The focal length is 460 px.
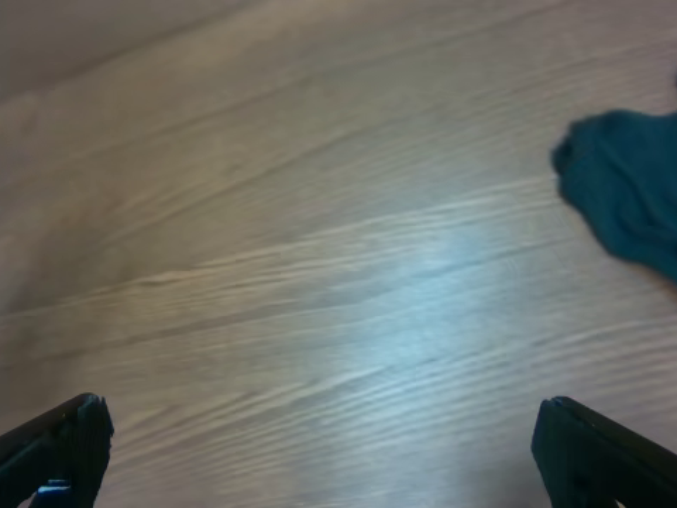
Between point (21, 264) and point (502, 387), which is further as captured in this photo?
point (21, 264)

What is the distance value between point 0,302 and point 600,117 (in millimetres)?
786

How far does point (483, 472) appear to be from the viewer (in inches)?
17.11

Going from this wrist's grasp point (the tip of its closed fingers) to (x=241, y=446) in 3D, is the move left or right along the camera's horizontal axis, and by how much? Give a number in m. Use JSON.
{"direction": "left", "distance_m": 0.102}

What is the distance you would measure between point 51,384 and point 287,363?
0.326 meters

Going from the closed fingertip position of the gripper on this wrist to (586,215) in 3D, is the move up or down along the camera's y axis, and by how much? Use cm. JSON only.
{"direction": "up", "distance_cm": 7.3}

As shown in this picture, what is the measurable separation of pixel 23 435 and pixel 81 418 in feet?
0.041

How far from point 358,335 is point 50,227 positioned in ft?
1.576

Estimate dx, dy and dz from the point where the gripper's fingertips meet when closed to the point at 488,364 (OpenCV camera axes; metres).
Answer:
(0.152, 0.075, 0.363)

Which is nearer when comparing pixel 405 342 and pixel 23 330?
pixel 405 342

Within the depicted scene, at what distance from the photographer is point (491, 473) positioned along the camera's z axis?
433 mm

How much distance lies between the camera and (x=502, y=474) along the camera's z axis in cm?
43.0

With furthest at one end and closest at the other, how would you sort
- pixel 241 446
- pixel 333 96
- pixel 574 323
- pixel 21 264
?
1. pixel 21 264
2. pixel 333 96
3. pixel 241 446
4. pixel 574 323

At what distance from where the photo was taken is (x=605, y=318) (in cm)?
44.2

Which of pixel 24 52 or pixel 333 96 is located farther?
pixel 24 52

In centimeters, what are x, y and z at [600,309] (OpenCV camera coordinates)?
(25.0, 5.3, 44.5)

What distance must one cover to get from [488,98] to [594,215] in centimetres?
17.8

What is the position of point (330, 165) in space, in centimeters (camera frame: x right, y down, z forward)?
(-1.0, -10.7, 55.7)

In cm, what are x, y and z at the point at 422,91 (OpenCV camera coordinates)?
(10.1, -19.6, 55.2)

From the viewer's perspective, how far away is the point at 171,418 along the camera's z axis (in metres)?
0.526

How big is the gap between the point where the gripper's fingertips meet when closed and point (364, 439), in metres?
0.405

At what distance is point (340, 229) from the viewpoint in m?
0.533

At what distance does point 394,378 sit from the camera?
18.74 inches

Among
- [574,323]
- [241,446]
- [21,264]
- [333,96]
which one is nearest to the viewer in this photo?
[574,323]

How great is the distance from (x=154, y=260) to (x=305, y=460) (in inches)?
12.25

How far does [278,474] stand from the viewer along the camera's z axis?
0.480 meters

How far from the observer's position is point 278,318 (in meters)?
0.524
